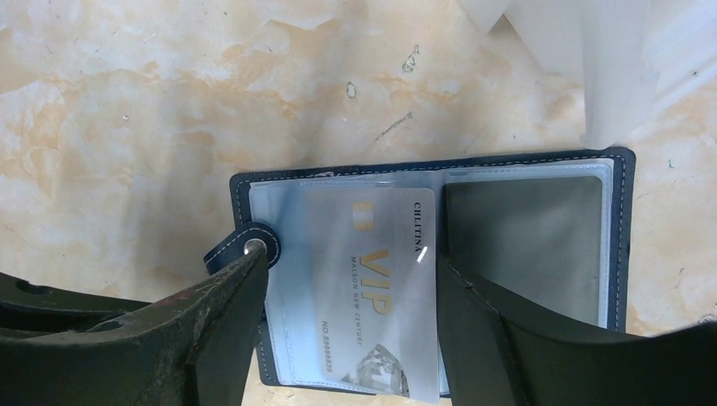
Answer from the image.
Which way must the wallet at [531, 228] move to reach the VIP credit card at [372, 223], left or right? Left.
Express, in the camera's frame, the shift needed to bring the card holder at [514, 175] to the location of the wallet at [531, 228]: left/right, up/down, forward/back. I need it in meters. 0.007 meters right, then 0.020 meters down, then 0.002 meters forward.
